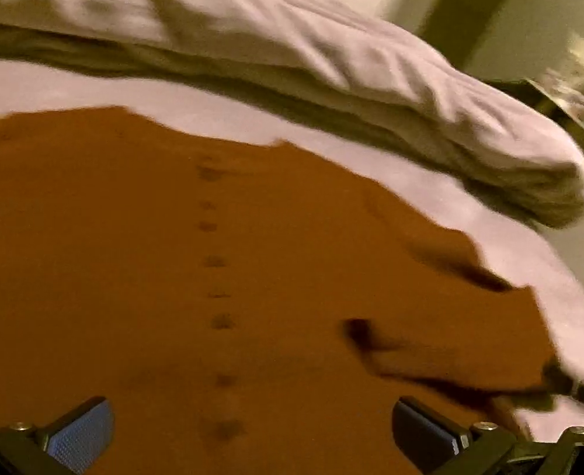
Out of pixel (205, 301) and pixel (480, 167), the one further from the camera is pixel (480, 167).
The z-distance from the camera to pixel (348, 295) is 342 mm.
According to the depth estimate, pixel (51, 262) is 250 mm from the camera.
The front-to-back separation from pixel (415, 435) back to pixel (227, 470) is 83 mm.
